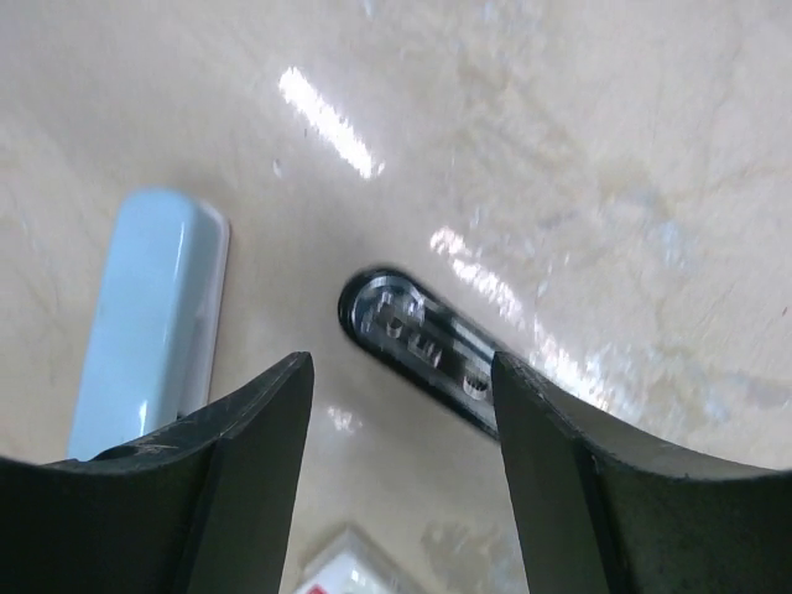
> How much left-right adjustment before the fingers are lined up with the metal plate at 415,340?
For the metal plate at 415,340: 5 mm to the right.
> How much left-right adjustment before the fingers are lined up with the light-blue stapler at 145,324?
For the light-blue stapler at 145,324: 83 mm to the left.
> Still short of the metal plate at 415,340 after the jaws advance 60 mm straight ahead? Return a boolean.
False
